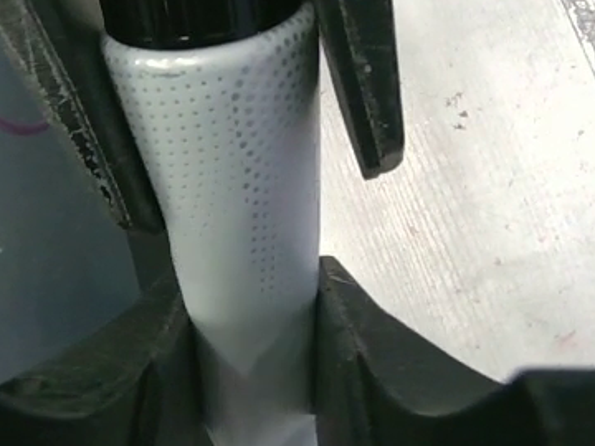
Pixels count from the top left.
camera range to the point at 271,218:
9.7 centimetres
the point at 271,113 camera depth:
8.6 centimetres
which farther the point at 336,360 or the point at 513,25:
The point at 513,25
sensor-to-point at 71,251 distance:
50.9 centimetres
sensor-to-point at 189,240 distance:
9.7 centimetres
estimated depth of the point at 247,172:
9.0 centimetres
